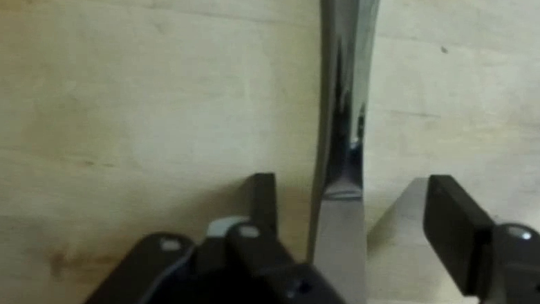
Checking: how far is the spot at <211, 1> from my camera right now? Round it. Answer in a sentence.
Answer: From where the picture was taken, the spot at <211, 1> is about 15 cm away.
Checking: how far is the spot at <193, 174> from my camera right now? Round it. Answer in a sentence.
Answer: From where the picture was taken, the spot at <193, 174> is about 16 cm away.
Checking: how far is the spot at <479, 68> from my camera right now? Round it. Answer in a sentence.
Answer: From where the picture was taken, the spot at <479, 68> is about 16 cm away.
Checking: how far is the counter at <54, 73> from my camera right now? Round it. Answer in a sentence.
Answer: From where the picture was taken, the counter at <54, 73> is about 15 cm away.
